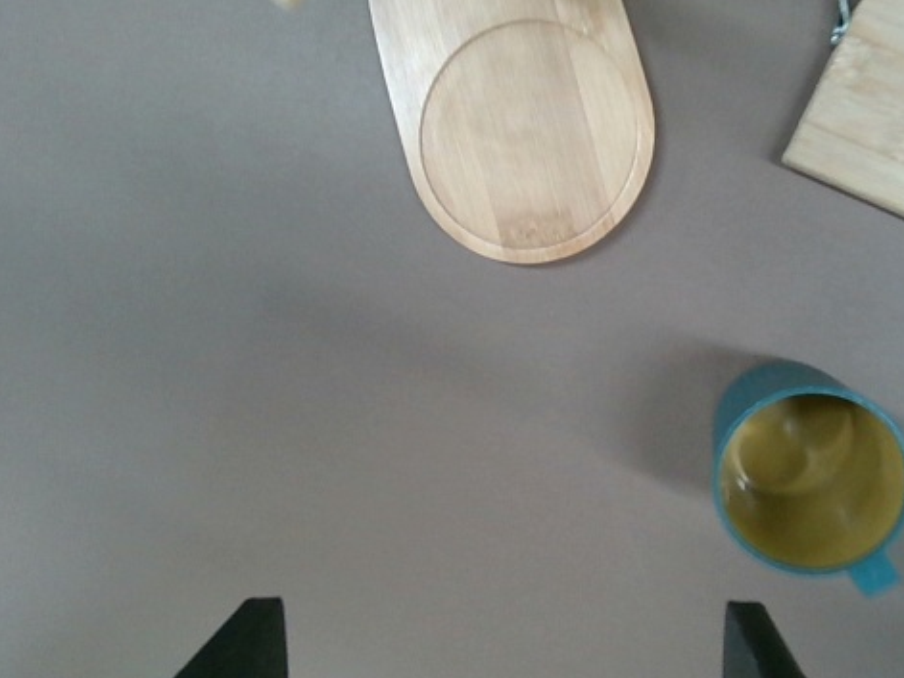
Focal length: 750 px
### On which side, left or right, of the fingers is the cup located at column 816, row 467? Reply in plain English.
Right.

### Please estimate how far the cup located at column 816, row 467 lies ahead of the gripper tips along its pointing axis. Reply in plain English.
About 23.1 centimetres along the axis.

